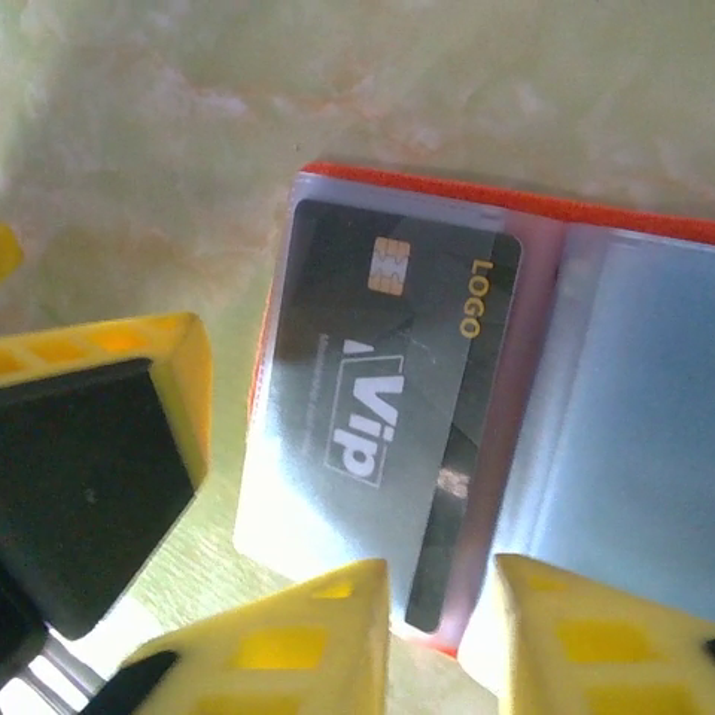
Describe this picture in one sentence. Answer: Yellow gripper fingers are near an open card holder with clear plastic sleeves and a red edge, which has a dark VIP card in one sleeve and lies on a mottled greenish surface.
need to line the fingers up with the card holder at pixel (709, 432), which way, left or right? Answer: right
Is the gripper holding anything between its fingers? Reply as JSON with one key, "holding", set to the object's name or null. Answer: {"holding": null}
